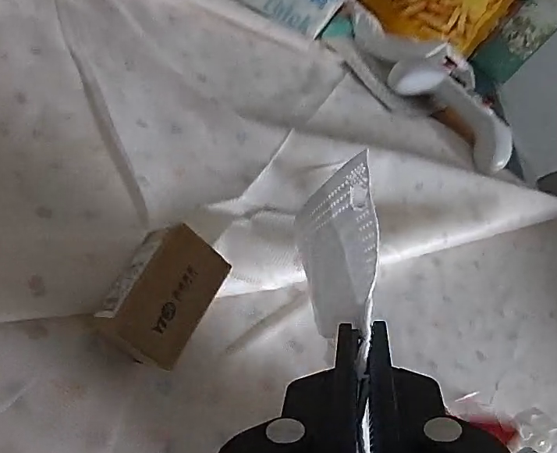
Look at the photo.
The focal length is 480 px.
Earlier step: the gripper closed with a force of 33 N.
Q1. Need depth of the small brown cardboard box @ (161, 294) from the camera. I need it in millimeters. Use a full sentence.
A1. The small brown cardboard box @ (161, 294) is at a depth of 156 millimetres.

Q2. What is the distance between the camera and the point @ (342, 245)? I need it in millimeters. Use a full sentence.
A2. The image puts the point @ (342, 245) at a depth of 133 millimetres.

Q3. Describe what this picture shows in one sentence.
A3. A black gripper holds a thin white sheet-like item above a pale, patterned cloth, with a small brown box to the left and assorted items around the edges.

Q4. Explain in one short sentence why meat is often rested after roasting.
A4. Resting lets the juices settle back through the meat so fewer run out when it is cut.

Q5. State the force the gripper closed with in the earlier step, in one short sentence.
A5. The gripper closed with a force of 33 N.

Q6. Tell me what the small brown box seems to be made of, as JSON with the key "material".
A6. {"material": "cardboard"}

